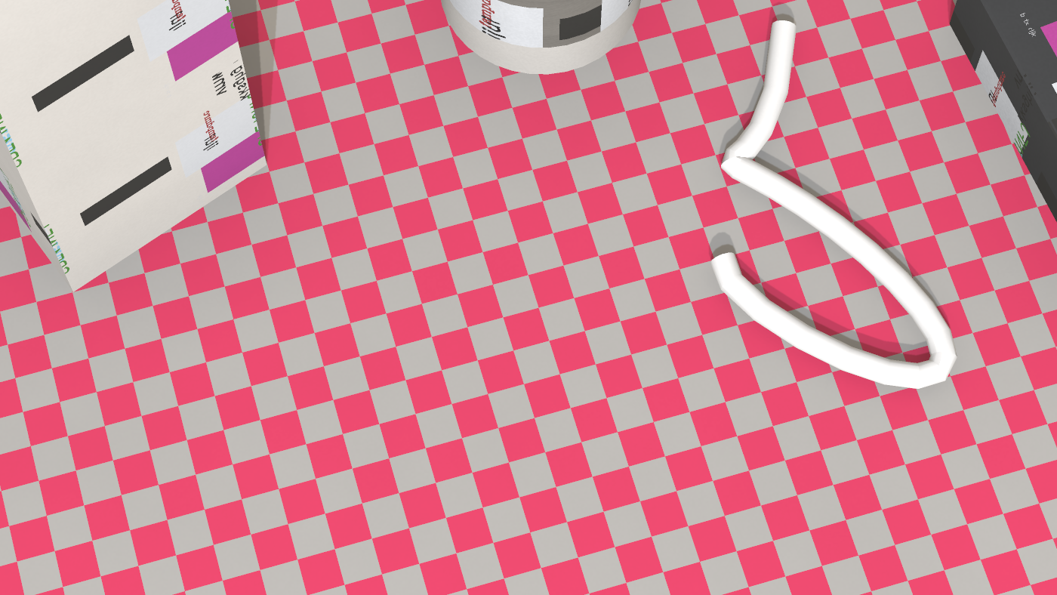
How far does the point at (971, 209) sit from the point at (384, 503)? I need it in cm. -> Roughly 17 cm.
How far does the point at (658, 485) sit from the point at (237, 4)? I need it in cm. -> Roughly 17 cm.
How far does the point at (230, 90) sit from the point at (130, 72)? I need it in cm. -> Roughly 4 cm.
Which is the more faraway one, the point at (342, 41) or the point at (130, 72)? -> The point at (342, 41).
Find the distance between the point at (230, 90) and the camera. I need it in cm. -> Roughly 60 cm.
